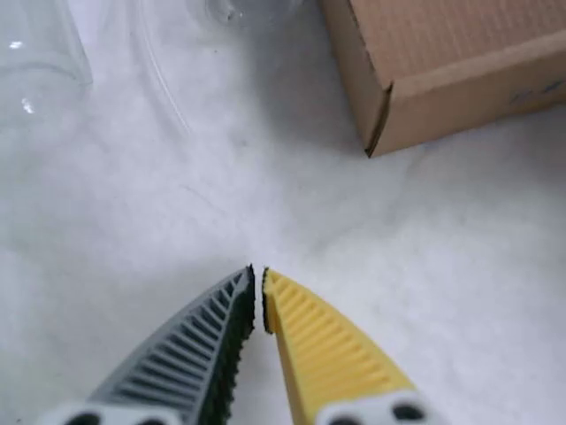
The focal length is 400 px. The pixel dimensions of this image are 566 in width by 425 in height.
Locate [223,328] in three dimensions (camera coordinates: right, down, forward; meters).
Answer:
(-0.014, 0.032, 0.106)

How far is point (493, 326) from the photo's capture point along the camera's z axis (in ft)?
0.564

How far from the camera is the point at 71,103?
0.199m

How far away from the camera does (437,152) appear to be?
0.603 feet

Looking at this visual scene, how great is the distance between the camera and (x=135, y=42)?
0.198m

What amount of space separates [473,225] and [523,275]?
3.0 centimetres

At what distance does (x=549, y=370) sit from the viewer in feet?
0.549

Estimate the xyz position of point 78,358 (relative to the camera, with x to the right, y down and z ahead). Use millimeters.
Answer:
(-92, 70, 188)

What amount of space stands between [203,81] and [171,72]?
1.7 cm

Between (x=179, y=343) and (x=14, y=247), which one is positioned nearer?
(x=179, y=343)

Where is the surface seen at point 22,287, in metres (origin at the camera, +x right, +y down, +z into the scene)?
(-0.121, 0.038, 0.194)

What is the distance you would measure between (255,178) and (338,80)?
61 millimetres

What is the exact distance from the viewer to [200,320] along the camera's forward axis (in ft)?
0.347

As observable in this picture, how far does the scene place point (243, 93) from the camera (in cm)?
19.5

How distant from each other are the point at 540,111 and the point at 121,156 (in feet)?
0.643

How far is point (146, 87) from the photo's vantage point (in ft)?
0.650

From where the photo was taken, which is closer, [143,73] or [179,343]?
[179,343]

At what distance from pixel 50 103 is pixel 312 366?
0.596 ft

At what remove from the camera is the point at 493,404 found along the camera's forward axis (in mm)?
168

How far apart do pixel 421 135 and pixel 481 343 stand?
91 mm

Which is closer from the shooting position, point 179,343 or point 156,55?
point 179,343
